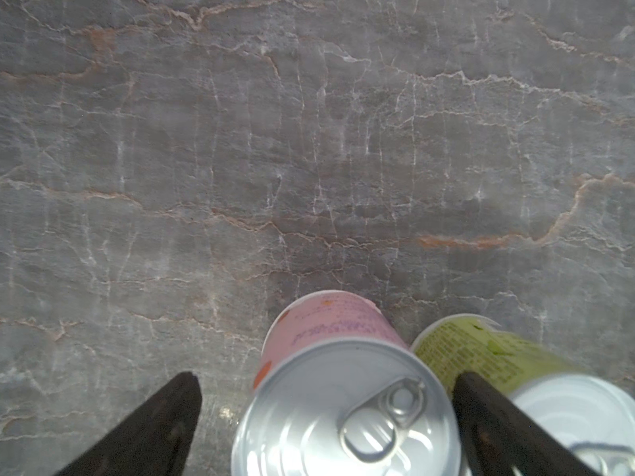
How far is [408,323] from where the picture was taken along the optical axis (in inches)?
5.94

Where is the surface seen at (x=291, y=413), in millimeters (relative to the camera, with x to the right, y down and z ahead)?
(-8, 52, 86)

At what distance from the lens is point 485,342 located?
0.12 meters

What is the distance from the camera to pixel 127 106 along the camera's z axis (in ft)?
0.44

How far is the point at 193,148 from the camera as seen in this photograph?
5.39 inches

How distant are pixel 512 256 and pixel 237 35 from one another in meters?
0.19

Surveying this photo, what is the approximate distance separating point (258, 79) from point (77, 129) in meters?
0.09

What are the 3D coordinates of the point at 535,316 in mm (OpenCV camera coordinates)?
(128, 43, 156)

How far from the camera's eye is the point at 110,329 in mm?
140

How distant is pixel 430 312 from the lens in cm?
15.1

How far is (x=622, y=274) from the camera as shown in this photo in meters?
0.16

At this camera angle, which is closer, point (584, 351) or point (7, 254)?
point (7, 254)

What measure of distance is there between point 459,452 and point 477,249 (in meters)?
0.10

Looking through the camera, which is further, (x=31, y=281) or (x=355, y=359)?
(x=31, y=281)

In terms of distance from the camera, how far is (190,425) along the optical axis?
0.10 metres

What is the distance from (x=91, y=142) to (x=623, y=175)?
0.29m

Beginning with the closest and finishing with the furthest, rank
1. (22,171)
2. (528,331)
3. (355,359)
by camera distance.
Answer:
(355,359)
(22,171)
(528,331)

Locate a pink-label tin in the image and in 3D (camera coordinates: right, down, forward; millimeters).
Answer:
(330, 325), at (5, 29, 96)
